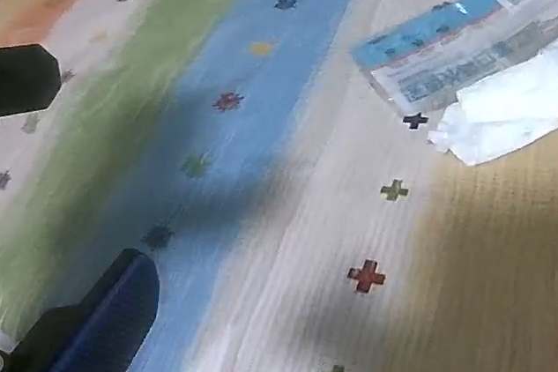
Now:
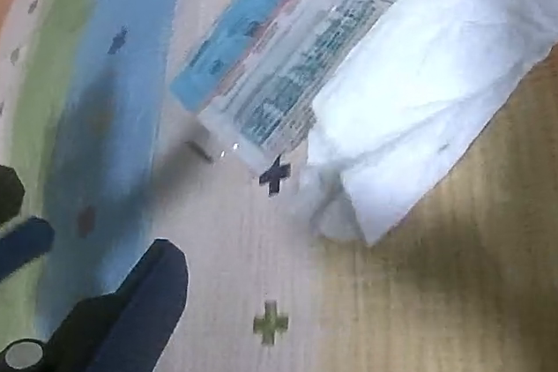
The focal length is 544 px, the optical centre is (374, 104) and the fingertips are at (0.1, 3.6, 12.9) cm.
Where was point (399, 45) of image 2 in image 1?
[513, 85]
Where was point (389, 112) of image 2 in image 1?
[500, 111]
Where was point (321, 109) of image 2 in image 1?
[462, 97]
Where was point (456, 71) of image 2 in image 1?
[539, 106]
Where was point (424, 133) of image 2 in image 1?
[515, 125]
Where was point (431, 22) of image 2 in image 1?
[532, 80]
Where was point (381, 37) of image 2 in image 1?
[504, 79]
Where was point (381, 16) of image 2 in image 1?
[502, 70]
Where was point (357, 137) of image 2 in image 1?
[480, 116]
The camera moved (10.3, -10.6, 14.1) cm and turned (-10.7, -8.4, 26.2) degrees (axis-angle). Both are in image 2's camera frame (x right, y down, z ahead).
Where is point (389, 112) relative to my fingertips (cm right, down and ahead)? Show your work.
In image 1: (500, 111)
Lens distortion: small
Without the rotation = (500, 111) rotated by (10.7, 8.4, -26.2) degrees = (555, -70)
Parallax in y = -70 − 112 = -182 px
Pixels from centre = -70 − 104 = -174 px
Depth = (focal length × move down − pixels from centre × move ahead) / parallax = (544 × (-10.6) − (-174) × 14.1) / (-182) = (-5766.4 − (-2453.4)) / (-182) = -3313 / (-182) = 18.2 cm
Right of the camera = (x − centre x) × depth / focal length = (389 − 374) × 18.2 / 544 = 0.5 cm
Down from the camera = (y − centre y) × depth / focal length = (112 − 104) × 18.2 / 544 = 0.3 cm
From the fingertips = (right, down, depth) − fingertips = (0.5, 0.3, 18.2) − (0.1, 3.6, 12.9) = (0.4, -3.3, 5.3) cm
Between the fingers? no
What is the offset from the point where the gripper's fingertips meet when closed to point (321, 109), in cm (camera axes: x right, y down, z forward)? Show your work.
In image 1: (462, 97)
Lens distortion: small
Without the rotation = (462, 97) rotated by (10.7, 8.4, -26.2) degrees = (511, -64)
Parallax in x = 511 − 321 = 190 px
Pixels from centre = 511 − 374 = 137 px
Depth = (focal length × move right − pixels from centre × move ahead) / parallax = (544 × 10.3 − 137 × 14.1) / 190 = (5603.2 − 1931.7) / 190 = 3671.5 / 190 = 19.3 cm
Right of the camera = (x − centre x) × depth / focal length = (321 − 374) × 19.3 / 544 = -1.9 cm
Down from the camera = (y − centre y) × depth / focal length = (109 − 104) × 19.3 / 544 = 0.2 cm
From the fingertips = (right, down, depth) − fingertips = (-1.9, 0.2, 19.3) − (0.1, 3.6, 12.9) = (-2.0, -3.4, 6.4) cm
Between the fingers? no
